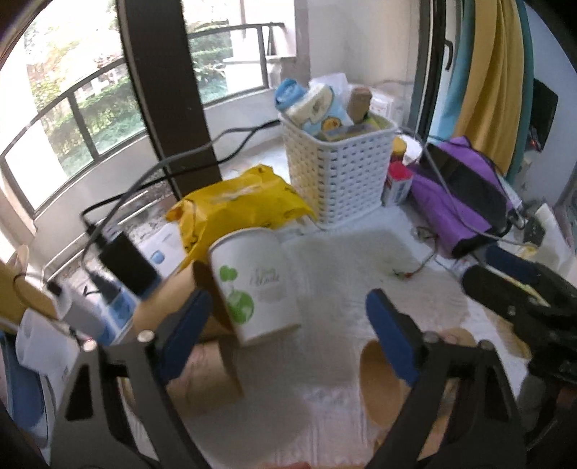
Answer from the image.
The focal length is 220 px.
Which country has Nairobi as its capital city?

Nairobi is the capital of Kenya.

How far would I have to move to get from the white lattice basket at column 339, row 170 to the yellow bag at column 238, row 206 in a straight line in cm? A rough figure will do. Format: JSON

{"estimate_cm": 10}

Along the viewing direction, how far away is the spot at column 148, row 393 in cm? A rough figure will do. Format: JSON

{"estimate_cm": 5}

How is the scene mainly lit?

By daylight from the windows.

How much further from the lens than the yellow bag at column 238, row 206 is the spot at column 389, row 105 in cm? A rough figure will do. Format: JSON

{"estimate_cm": 119}

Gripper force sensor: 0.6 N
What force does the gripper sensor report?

The gripper force sensor reports 0.6 N.

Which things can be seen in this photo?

Paper cups, a basket, a yellow bag, cables, curtains and windows.

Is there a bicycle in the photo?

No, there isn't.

